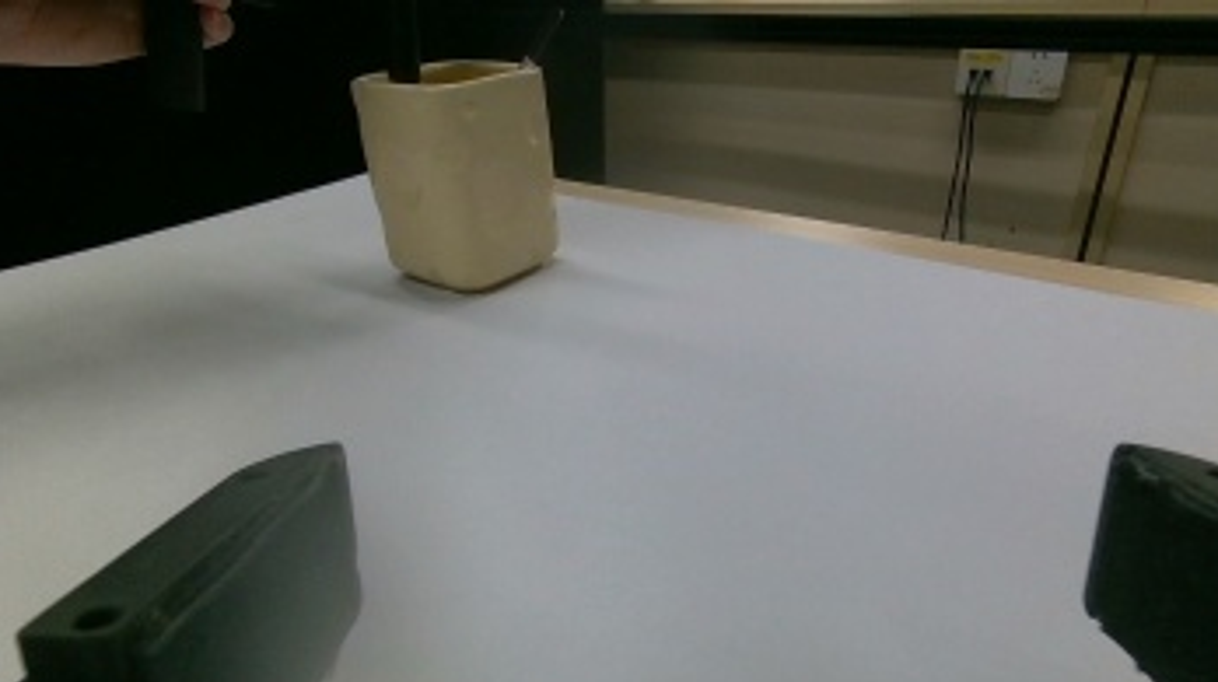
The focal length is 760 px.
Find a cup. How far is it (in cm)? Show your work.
Location: (460, 169)
Edges: (371, 191), (551, 161)
Apparent span = sqrt((551 - 371)^2 + (191 - 161)^2) = 182 px
Physical span ≈ 9.8 cm
Distance = focal length * physical span / apparent span = 760 * 9.8 / 182 = 40.9 cm
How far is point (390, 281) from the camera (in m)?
0.443
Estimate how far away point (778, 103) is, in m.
1.525
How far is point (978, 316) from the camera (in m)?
0.369
